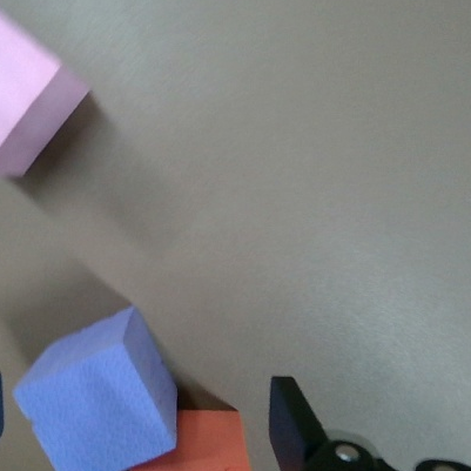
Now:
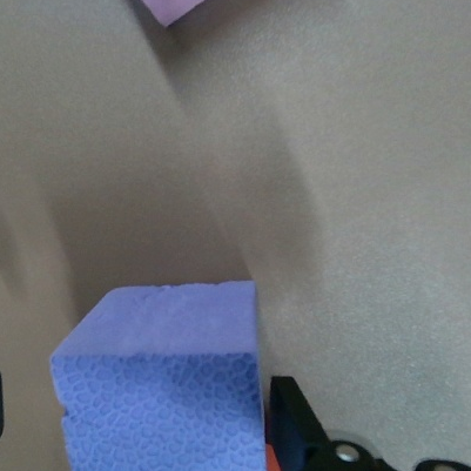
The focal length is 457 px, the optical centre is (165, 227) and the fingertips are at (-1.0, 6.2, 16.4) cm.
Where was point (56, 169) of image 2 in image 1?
out of view
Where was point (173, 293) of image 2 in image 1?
[85, 331]
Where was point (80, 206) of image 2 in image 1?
[8, 295]
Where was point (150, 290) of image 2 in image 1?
[72, 335]
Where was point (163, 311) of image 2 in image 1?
[79, 343]
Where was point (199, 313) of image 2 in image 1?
[98, 336]
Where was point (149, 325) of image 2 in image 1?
[70, 353]
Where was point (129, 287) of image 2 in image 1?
[60, 339]
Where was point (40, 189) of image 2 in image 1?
out of view
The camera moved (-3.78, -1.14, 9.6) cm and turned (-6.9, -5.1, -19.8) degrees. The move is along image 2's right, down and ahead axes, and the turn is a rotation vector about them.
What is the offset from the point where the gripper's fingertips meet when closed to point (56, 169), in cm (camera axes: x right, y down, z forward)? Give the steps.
Match in image 1: out of view, so can't triangulate
Estimated depth: about 18.2 cm
Right of the camera = (x - centre x) * depth / focal length = (56 - 165) * 18.2 / 457 = -4.3 cm
Down from the camera = (y - centre y) * depth / focal length = (169 - 227) * 18.2 / 457 = -2.3 cm
From the fingertips = (right, down, depth) - fingertips = (-4.3, -2.3, 18.2) - (-1.0, 6.2, 16.4) = (-3.3, -8.5, 1.8) cm
Between the fingers? no
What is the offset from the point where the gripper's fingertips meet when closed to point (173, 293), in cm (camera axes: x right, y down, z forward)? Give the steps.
Match in image 1: (85, 331)
Lens distortion: small
Without the rotation = (85, 331) rotated by (6.9, 5.1, 19.8) degrees = (106, 249)
Disparity in x = 106 - 173 = -67 px
Pixels from centre = 106 - 165 = -59 px
Depth = (focal length * move right - pixels from centre * move ahead) / disparity = (457 * (-3.78) - (-59) * 9.6) / (-67) = (-1727.46 - (-566.4)) / (-67) = -1161.06 / (-67) = 17.3 cm
Right of the camera = (x - centre x) * depth / focal length = (173 - 165) * 17.3 / 457 = 0.3 cm
Down from the camera = (y - centre y) * depth / focal length = (293 - 227) * 17.3 / 457 = 2.5 cm
From the fingertips = (right, down, depth) - fingertips = (0.3, 2.5, 17.3) - (-1.0, 6.2, 16.4) = (1.3, -3.7, 0.9) cm
Between the fingers? no
